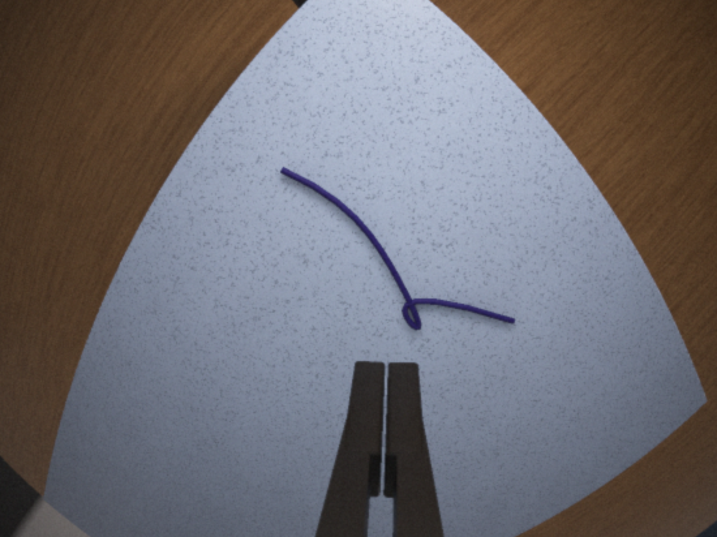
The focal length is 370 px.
what is distance between the spot at pixel <668, 112> and the spot at pixel <566, 336>
I need it in inches. Round it. Number only.
45
Is the spot at pixel <631, 224> less than 20 in from the camera?
No.
How far is the spot at pixel <286, 155> away from the spot at pixel <631, 224>? I need it in inches. Round it. Number only.
48
Depth to the spot at pixel <430, 400>, please. I need it in inches. Round it. Number only.
16
Please determine how far apart the spot at pixel <129, 137> and the spot at pixel <77, 132> are. I need it in inches. Round it. Number only.
11
What distance separates the spot at pixel <566, 336> from the camera? I need it in inches. Round it. Number only.
14
Tell me the distance from the viewpoint to the spot at pixel <668, 112>. I need it in inches. Round it. Number only.
34
